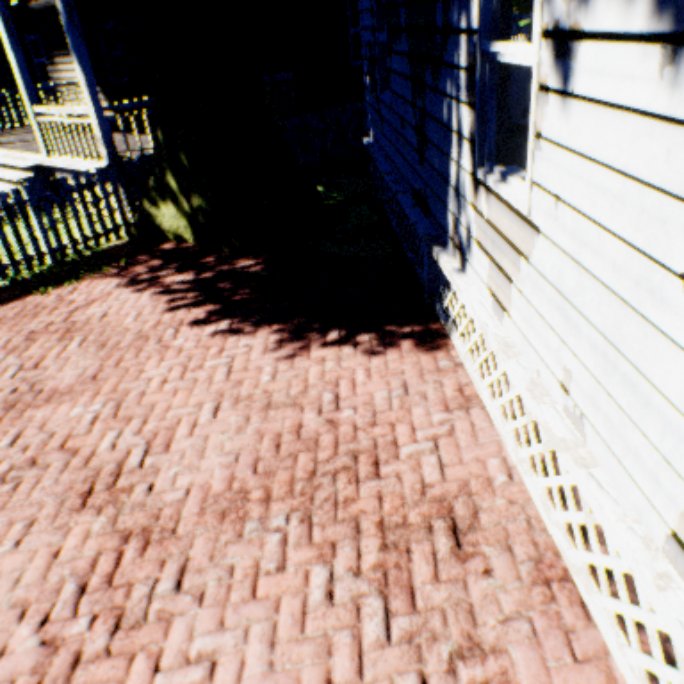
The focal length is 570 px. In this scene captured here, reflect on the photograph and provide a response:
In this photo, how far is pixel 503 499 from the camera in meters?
3.97

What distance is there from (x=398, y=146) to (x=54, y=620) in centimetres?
625

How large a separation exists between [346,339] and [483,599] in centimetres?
334

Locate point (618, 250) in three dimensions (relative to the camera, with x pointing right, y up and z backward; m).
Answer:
(1.11, 0.37, -2.27)

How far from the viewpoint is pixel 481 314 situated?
13.5 ft

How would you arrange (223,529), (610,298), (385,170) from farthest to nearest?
(385,170) → (223,529) → (610,298)

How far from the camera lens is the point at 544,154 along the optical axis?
2866 mm

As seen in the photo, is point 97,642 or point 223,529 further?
point 223,529

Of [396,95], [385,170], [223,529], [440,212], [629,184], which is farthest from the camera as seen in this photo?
[385,170]

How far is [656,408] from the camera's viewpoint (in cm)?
214

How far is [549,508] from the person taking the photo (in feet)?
12.3

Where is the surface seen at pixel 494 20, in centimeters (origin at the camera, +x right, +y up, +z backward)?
(96, 202, -355)

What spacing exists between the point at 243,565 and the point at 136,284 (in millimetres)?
5538

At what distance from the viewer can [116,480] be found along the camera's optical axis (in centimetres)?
456

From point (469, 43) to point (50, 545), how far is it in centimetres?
452

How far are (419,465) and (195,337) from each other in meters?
3.34

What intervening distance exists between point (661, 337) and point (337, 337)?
14.3 feet

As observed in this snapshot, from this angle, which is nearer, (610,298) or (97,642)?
(610,298)

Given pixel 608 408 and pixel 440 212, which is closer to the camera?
pixel 608 408

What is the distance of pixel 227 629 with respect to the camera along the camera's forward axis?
3.32 m

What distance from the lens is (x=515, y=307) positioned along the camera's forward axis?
11.8ft

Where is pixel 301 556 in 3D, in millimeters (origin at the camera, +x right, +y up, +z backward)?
(-257, -1397, -3721)

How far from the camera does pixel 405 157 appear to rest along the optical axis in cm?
694
